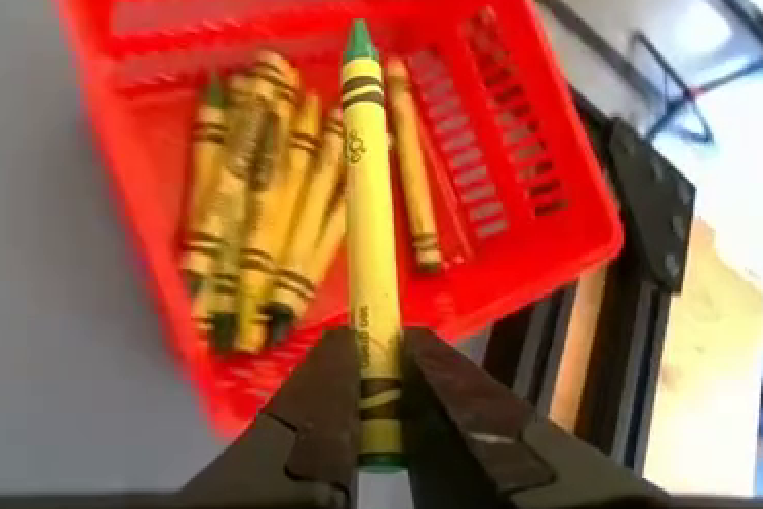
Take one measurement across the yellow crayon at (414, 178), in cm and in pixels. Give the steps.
Actual span ≈ 8.1 cm
Opposite edges: (394, 59), (430, 272)
Span in pixels = √((430 − 394)² + (272 − 59)²) = 216 px
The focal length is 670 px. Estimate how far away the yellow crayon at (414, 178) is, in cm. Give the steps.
Distance from the camera = focal length × actual span ÷ span in pixels = 670 × 8.1 ÷ 216 = 25.1 cm
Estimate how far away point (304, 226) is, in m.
0.211
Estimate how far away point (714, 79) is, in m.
2.113
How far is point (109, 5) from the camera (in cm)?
16.0
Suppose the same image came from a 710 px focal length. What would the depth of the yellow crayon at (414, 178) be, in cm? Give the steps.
Distance from the camera = focal length × actual span ÷ span in pixels = 710 × 8.1 ÷ 216 = 26.6 cm
